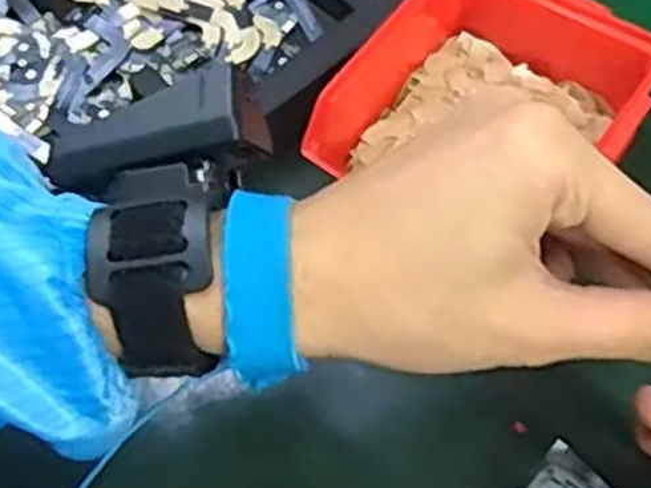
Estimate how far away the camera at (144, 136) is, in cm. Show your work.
Edges: (44, 167), (263, 113)
Physical size ≈ 7.5 cm
Size in the image = √((263 - 44)² + (167 - 113)²) = 226 px
Focal length ≈ 930 px
Distance = focal length × physical size / size in the image = 930 × 7.5 / 226 = 30.9 cm
